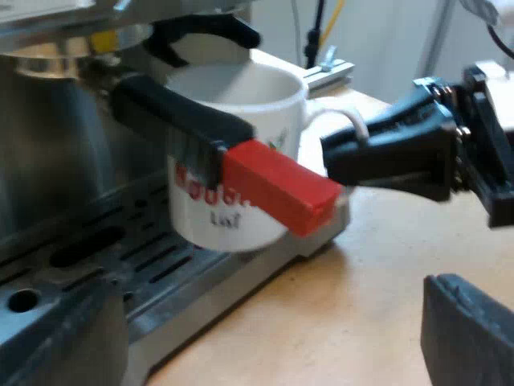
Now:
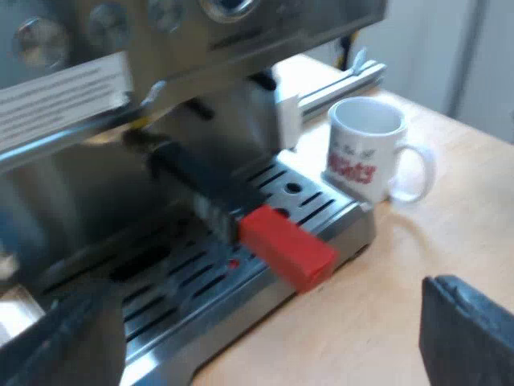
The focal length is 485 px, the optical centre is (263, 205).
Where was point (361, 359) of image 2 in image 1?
[338, 351]
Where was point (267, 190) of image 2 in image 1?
hidden
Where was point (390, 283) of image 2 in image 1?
[363, 273]
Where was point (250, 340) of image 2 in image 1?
[216, 334]
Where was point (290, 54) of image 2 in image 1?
out of view
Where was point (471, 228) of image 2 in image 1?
[440, 220]
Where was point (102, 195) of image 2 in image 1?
[46, 165]
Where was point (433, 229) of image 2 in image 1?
[402, 221]
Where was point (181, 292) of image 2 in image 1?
[138, 276]
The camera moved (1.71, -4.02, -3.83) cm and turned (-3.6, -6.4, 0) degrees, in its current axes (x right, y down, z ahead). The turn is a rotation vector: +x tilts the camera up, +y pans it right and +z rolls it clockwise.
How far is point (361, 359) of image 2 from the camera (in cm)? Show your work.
Same point in image 1: (338, 351)
Lens distortion: small
Corrected for the turn = (338, 351) rotated by (3.6, 6.4, 0) degrees = (393, 321)
Parallax in y = 321 - 359 = -38 px
Pixels from centre = 321 - 205 = 116 px
Depth = (focal length · move down - pixels from centre · move ahead) / parallax = (485 · (-4.02) - 116 · (-3.83)) / (-38) = (-1949.7 - (-444.28)) / (-38) = -1505.42 / (-38) = 39.6 cm
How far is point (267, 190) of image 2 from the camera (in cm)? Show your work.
Same point in image 1: hidden, so can't triangulate
Estimated depth ≈ 47.1 cm
